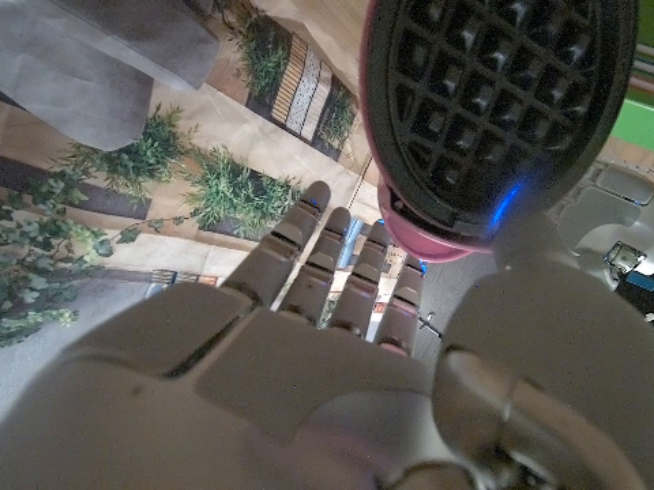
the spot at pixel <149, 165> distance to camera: 427 millimetres.
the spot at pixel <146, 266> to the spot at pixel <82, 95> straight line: 206 millimetres.
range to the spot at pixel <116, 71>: 387 millimetres.
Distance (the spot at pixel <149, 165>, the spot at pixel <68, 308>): 202 millimetres.
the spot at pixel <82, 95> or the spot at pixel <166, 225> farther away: The spot at pixel <166, 225>.
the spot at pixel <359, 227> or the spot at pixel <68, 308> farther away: The spot at pixel <359, 227>.
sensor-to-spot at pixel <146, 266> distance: 481 millimetres.
